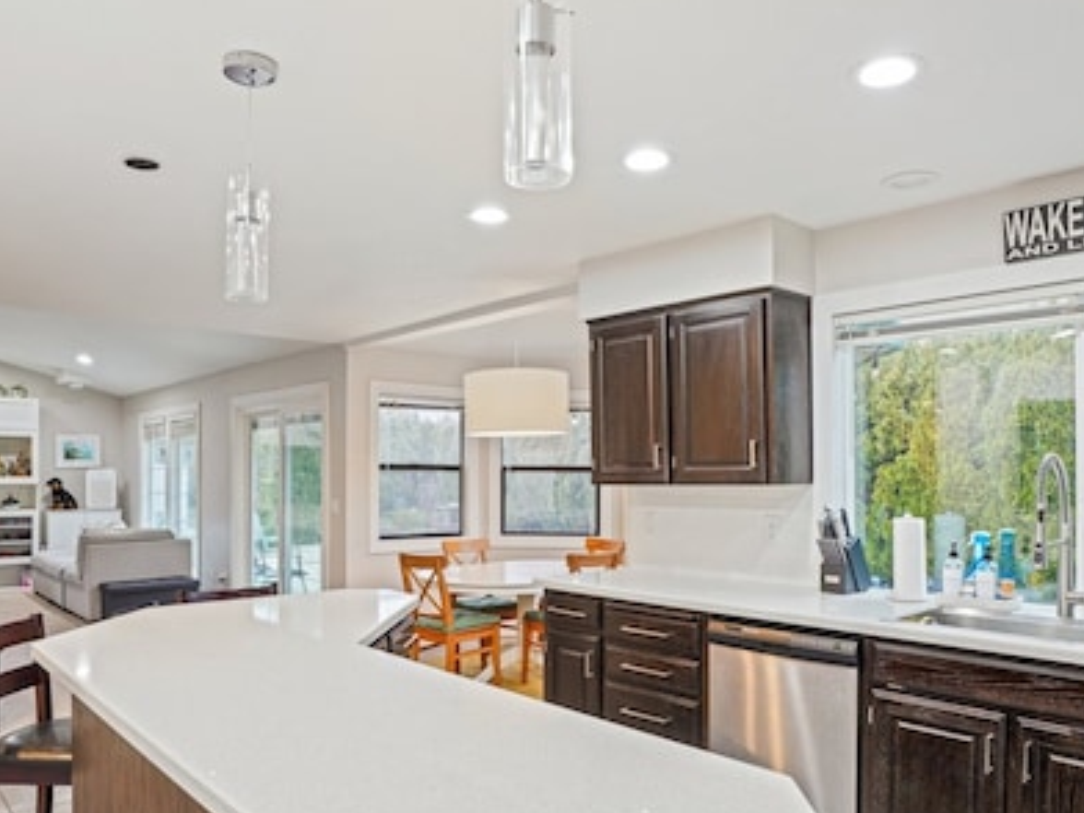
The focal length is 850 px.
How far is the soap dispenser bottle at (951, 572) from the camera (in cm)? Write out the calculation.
Endpoints: (953, 540), (951, 597)
True size ≈ 21.8 cm
Size in the image = sqrt((953 - 951)^2 + (597 - 540)^2) = 57 px
Depth = focal length * true size / size in the image = 850 * 21.8 / 57 = 325.1 cm
